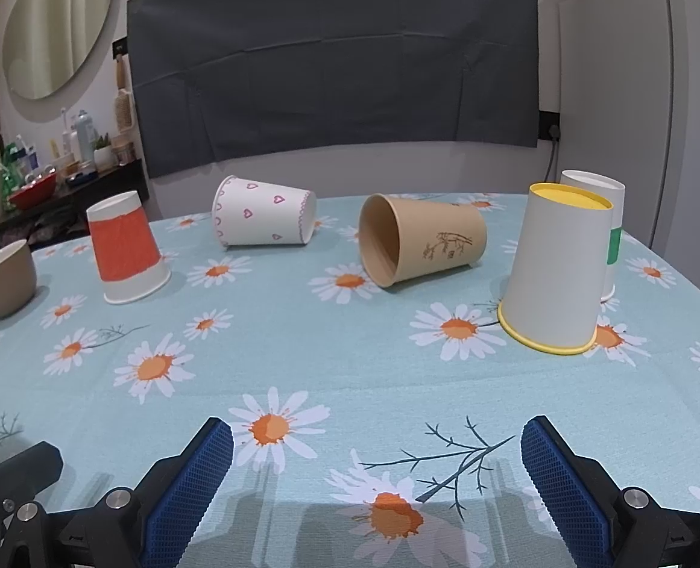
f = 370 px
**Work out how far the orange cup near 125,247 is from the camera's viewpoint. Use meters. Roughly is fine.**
Depth: 0.29 meters.

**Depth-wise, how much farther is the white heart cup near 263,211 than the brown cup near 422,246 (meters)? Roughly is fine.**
It's 0.09 meters deeper.

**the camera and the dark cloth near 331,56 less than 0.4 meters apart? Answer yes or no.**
No.

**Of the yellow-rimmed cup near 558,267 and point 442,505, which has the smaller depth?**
point 442,505

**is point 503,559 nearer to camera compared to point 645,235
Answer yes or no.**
Yes.

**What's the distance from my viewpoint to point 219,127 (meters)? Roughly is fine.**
The camera is 0.93 meters from point 219,127.

